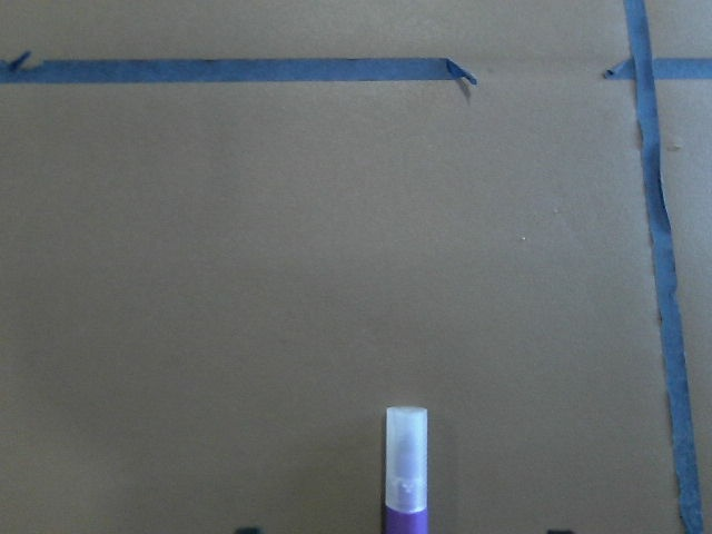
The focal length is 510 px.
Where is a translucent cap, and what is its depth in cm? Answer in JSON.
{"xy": [406, 422], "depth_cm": 19.9}
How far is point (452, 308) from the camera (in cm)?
21.4
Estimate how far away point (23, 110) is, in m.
0.206
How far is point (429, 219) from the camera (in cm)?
21.7
